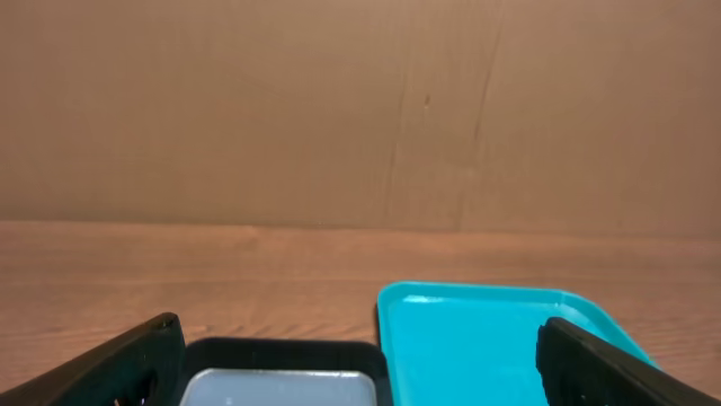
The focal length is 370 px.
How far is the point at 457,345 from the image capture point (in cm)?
41.4

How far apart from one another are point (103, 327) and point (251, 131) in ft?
1.084

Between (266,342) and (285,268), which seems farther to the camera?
(285,268)

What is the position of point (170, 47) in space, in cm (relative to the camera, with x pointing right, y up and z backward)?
(-27.5, 22.4, -52.0)

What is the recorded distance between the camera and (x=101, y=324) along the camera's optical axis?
39.4 cm

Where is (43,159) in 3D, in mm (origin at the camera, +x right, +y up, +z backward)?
(-488, 68, -553)

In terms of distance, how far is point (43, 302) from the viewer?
0.414m

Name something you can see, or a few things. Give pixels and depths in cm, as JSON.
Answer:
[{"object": "small black-rimmed blue tray", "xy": [282, 355], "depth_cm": 34.8}]

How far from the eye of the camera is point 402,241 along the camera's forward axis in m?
0.638

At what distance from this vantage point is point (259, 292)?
0.472 metres

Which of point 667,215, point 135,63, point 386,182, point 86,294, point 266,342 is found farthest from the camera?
point 667,215

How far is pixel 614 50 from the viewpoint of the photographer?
0.609 metres

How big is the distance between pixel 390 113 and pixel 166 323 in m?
0.550

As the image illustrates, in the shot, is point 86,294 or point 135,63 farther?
point 135,63

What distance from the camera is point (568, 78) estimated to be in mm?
617

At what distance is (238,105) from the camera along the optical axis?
0.563 meters

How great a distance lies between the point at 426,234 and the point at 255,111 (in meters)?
0.363

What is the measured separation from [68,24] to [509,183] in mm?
728
